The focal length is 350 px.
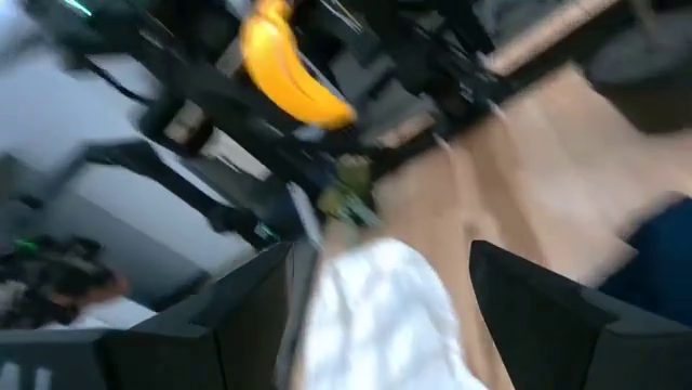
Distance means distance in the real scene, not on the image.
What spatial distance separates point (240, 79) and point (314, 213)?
536 mm

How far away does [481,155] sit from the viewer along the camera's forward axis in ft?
1.810

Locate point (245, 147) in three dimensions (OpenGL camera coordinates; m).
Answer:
(-0.215, 0.099, -0.707)

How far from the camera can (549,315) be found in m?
0.069

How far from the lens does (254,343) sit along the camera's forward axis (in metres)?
0.075

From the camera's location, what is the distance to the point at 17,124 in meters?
2.751

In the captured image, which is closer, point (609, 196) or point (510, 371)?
point (510, 371)

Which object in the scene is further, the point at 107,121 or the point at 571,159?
the point at 107,121

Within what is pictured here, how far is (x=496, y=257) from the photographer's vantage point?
0.090 m

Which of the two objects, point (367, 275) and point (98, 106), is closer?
point (367, 275)

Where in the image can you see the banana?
(288,65)

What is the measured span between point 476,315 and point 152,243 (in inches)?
151.11

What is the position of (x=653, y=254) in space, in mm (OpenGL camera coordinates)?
(229, -44, -264)

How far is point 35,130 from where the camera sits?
278.0 centimetres

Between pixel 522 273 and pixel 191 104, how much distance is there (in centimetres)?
26.2

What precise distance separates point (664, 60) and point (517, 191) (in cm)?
19.7

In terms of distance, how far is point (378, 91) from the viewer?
1.016 m

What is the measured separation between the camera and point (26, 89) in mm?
2587
